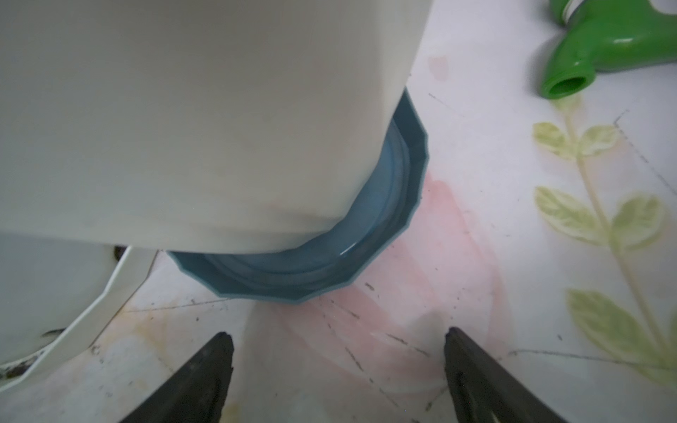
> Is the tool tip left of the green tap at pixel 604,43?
yes
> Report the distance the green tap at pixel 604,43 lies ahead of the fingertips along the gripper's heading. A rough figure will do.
3 in
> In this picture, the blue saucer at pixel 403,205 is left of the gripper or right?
right
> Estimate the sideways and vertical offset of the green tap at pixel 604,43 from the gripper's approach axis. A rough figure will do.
5 in to the right; 4 in up
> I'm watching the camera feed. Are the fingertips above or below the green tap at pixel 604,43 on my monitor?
below
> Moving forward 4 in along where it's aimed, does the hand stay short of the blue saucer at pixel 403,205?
no
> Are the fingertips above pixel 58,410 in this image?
yes
